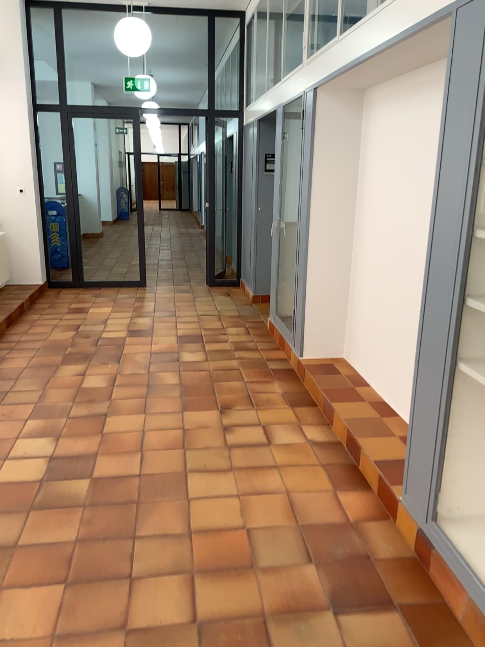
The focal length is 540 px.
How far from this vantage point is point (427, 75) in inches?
114

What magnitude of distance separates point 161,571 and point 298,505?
750mm

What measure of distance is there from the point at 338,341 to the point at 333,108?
1805mm

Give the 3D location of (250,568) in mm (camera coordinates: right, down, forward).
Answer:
(35, 1027, 2186)

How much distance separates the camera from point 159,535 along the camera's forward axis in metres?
2.37

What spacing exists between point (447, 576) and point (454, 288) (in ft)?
3.59

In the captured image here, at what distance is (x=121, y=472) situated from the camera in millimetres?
2850

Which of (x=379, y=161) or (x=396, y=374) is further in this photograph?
(x=379, y=161)

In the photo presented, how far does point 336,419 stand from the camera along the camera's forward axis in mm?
3389

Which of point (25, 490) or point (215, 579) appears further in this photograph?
point (25, 490)

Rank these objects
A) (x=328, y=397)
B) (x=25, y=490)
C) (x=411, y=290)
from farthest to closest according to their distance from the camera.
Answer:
(x=328, y=397) → (x=411, y=290) → (x=25, y=490)

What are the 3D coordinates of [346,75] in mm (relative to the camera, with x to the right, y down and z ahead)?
(703, -1615, 3605)

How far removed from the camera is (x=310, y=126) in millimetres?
4129

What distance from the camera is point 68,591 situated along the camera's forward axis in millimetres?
2049

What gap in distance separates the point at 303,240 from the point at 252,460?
78.4 inches

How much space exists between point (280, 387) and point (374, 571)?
1953 millimetres

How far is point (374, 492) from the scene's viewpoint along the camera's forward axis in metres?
2.71

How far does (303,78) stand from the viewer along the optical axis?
3.74m

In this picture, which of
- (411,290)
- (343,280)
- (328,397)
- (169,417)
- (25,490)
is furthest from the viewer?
(343,280)

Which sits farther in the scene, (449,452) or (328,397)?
(328,397)

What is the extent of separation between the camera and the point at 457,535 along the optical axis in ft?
7.09

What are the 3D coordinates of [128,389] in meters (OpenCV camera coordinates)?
(-0.83, 0.53, 3.94)

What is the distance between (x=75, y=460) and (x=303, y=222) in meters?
2.52
